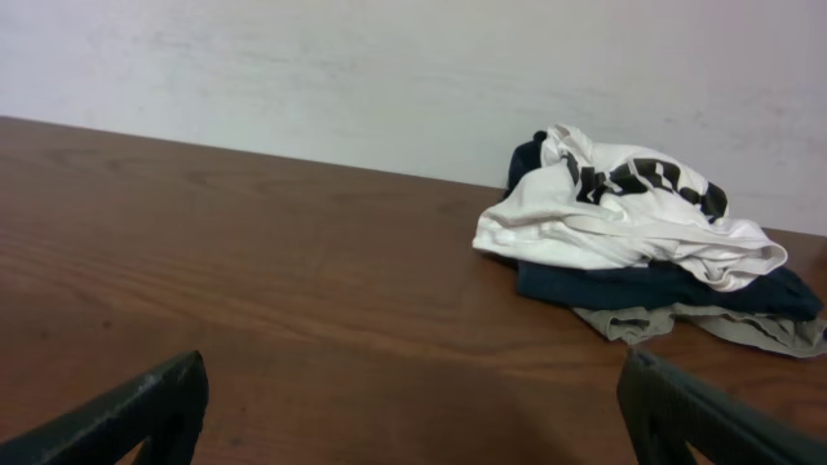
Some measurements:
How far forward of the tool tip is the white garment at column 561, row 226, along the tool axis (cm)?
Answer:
28.4
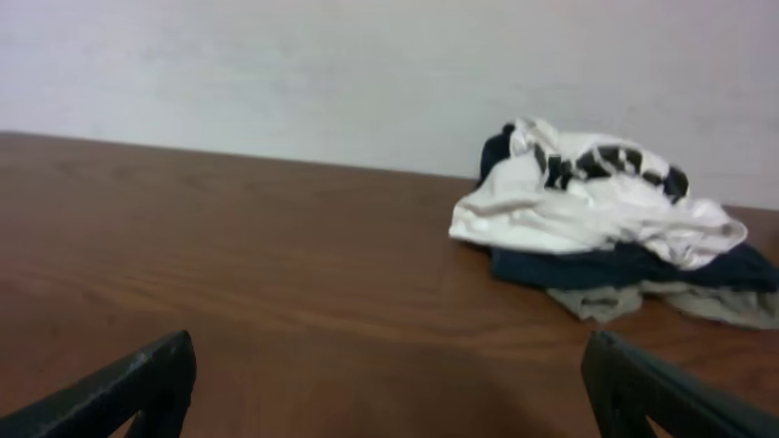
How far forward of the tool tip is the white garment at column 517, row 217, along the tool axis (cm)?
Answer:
29.0
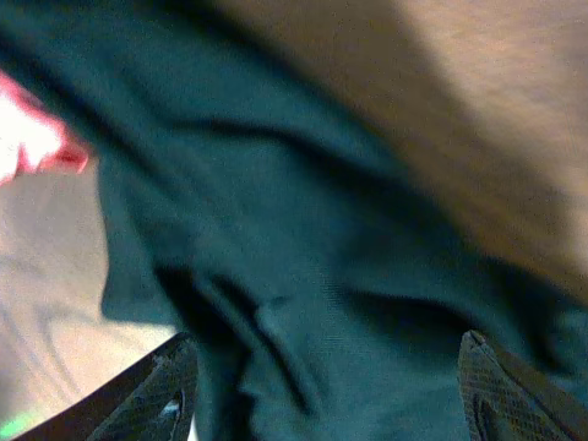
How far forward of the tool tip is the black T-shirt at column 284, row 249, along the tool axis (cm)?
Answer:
15.0
